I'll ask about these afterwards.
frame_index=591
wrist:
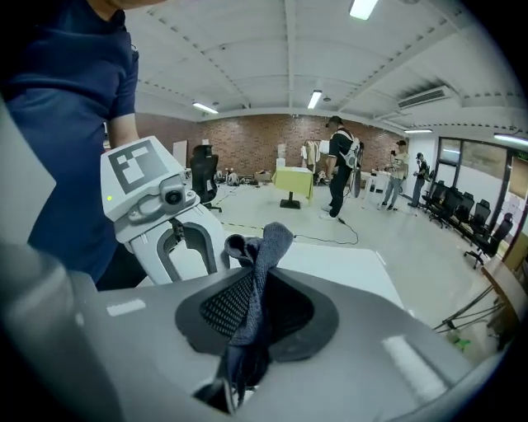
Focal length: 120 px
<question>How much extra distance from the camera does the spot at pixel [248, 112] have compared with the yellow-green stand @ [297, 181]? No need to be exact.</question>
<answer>About 191 cm.</answer>
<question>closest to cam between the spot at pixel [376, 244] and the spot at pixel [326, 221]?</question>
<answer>The spot at pixel [376, 244].</answer>
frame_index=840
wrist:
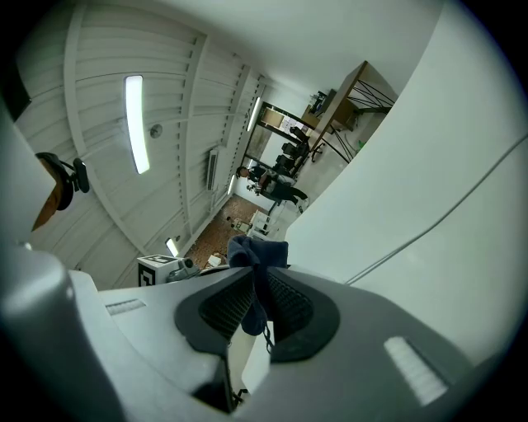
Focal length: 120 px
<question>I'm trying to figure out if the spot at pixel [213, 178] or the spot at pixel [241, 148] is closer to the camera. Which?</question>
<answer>The spot at pixel [213, 178].</answer>
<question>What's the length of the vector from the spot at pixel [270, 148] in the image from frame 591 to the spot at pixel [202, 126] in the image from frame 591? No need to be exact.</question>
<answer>About 305 cm.</answer>
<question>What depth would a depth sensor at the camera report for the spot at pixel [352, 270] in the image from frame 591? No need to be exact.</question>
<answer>About 27 cm.</answer>
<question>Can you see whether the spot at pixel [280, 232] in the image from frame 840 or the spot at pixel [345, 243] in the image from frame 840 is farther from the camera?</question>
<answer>The spot at pixel [280, 232] in the image from frame 840.</answer>
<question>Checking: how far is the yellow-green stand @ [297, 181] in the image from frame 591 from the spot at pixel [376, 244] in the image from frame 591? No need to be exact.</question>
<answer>About 153 cm.</answer>
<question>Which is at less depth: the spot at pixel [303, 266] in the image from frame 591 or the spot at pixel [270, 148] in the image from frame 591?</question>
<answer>The spot at pixel [303, 266] in the image from frame 591.</answer>
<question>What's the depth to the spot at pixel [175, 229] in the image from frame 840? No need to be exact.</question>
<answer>About 349 cm.</answer>
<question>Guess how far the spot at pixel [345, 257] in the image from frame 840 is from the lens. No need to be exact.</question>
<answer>About 19 cm.</answer>
